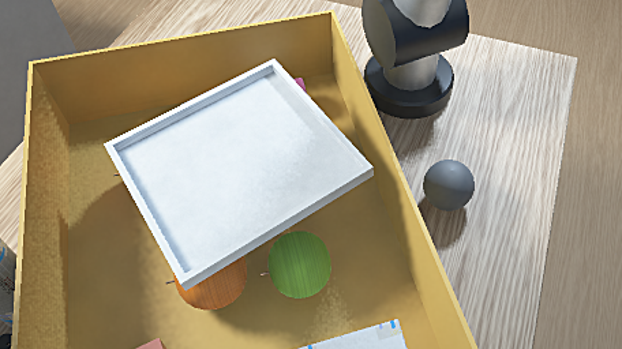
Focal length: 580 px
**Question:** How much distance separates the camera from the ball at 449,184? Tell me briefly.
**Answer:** 0.707 m, roughly.

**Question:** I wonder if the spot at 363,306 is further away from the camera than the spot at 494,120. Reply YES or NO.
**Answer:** NO

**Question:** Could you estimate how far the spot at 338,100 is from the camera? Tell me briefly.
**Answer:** Looks like 0.881 m.

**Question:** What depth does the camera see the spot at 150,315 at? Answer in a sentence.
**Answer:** It's roughly 0.698 m from the lens.

